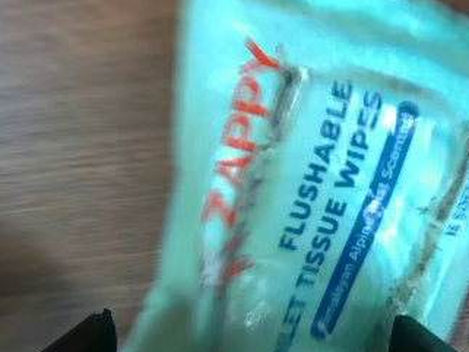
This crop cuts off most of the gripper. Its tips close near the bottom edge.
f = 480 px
Input: In your own frame, how far and which ways do you need to move to touch the packet at pixel x=361, y=98?
A: right 2.0 centimetres, down 4.7 centimetres, forward 1.0 centimetres B: right 2.0 centimetres, up 4.7 centimetres, forward 1.0 centimetres
Output: B
